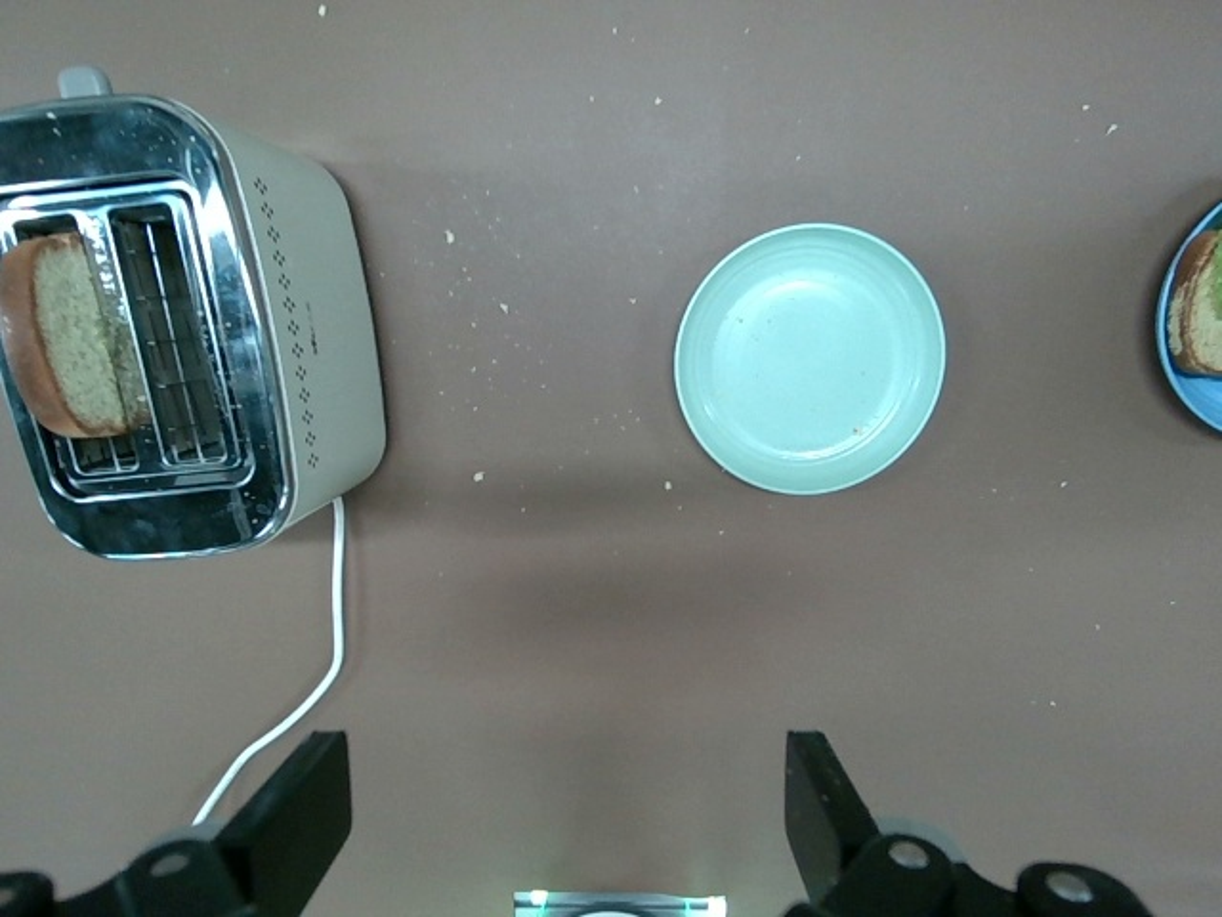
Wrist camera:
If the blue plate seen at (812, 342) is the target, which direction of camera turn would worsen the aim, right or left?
Left.
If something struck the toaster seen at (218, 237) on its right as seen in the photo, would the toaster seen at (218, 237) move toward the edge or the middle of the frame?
The edge.
